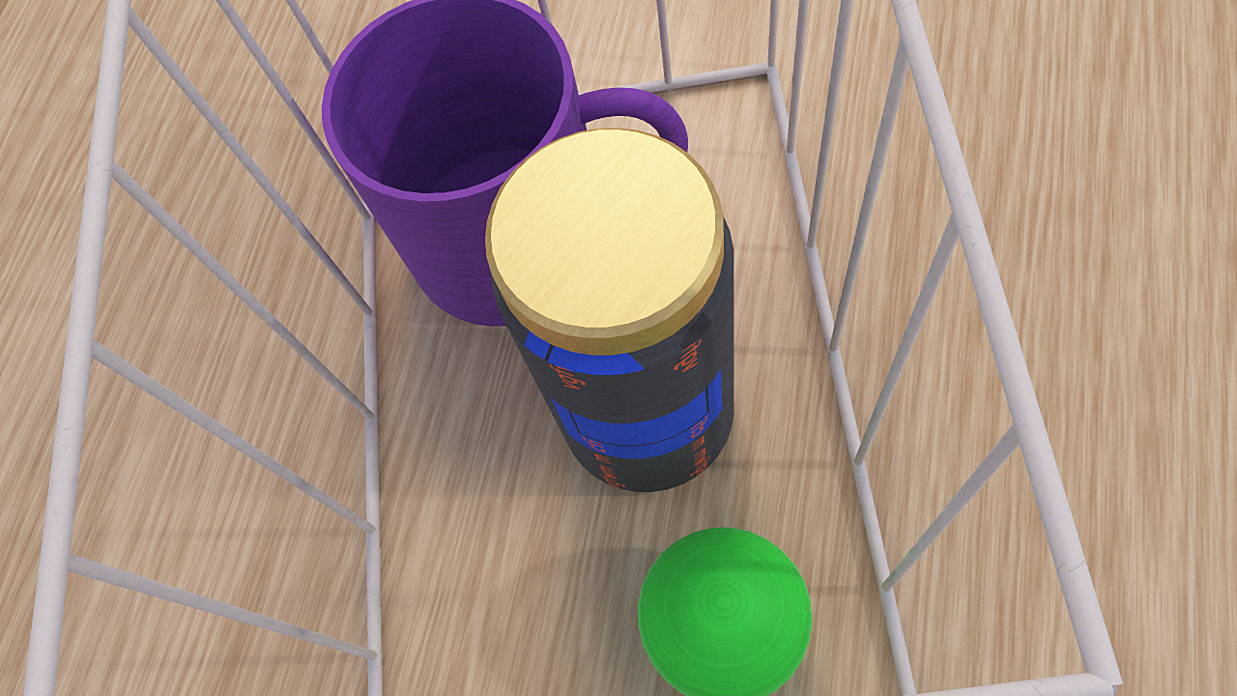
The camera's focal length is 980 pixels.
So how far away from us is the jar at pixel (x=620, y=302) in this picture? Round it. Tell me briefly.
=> I'd say 24cm.
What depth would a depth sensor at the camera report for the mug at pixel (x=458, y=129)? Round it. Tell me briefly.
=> Its depth is about 41cm.
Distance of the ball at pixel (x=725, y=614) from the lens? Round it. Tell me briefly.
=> 30cm from the camera.
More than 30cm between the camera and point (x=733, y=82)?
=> yes
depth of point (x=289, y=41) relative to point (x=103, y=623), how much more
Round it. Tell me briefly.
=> Point (x=289, y=41) sits 10cm further back.
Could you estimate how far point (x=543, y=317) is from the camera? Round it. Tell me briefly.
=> About 24cm from the camera.
